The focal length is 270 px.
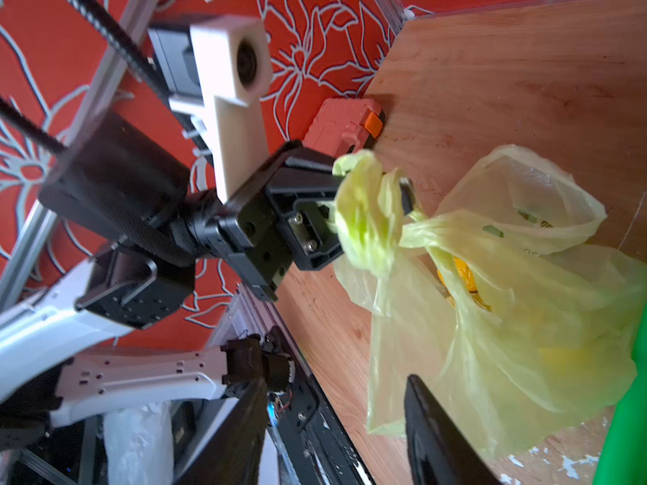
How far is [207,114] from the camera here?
140mm

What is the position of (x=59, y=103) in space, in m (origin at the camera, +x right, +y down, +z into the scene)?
(-0.432, -0.213, 0.465)

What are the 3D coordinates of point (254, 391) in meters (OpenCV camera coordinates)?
(-0.022, 0.044, 0.089)

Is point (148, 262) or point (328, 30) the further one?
point (328, 30)

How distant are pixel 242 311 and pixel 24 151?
0.501 metres

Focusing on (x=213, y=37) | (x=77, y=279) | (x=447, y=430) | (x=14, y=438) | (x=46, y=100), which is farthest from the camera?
(x=46, y=100)

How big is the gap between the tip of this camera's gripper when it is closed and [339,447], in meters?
0.422

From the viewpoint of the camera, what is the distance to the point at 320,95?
26.85 inches

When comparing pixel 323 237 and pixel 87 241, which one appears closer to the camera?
pixel 323 237

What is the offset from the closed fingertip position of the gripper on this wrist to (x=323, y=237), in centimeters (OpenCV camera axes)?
(-0.5, -5.2, 8.2)

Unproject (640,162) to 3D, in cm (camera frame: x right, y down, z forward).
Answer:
(35.5, -8.3, 28.2)

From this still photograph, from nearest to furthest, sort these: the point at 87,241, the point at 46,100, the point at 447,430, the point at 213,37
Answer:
the point at 447,430
the point at 213,37
the point at 46,100
the point at 87,241

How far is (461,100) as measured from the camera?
18.40 inches

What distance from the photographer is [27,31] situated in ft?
1.362

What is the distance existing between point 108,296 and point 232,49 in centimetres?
22.4

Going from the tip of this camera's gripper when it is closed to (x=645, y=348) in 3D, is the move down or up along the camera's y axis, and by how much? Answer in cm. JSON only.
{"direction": "down", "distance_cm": 2.3}

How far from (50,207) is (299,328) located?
1.495 ft

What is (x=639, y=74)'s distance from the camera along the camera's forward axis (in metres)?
0.304

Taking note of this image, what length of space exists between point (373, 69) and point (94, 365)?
812mm

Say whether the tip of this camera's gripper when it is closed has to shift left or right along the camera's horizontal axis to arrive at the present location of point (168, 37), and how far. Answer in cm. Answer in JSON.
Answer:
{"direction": "left", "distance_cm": 7.8}

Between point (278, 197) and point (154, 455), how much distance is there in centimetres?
78.6

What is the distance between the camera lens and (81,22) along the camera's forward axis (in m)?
0.436

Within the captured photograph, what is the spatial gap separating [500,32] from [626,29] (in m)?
0.175

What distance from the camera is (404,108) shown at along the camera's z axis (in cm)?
55.9

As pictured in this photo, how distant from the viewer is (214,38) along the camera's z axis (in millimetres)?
115

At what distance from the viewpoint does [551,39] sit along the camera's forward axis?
1.273 feet

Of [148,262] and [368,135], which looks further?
[368,135]
